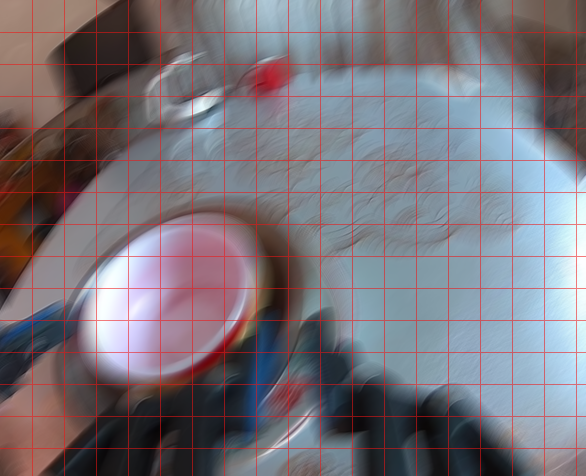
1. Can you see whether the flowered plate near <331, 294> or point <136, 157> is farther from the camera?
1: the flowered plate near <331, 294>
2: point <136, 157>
2
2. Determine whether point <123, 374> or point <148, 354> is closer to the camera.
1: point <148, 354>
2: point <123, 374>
2
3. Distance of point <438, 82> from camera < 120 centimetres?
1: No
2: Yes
2
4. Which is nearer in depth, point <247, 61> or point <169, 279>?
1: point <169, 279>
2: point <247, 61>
1
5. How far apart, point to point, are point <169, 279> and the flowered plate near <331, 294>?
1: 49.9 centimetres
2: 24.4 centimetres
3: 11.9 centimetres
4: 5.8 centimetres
3
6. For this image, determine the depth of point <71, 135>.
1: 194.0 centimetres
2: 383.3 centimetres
1
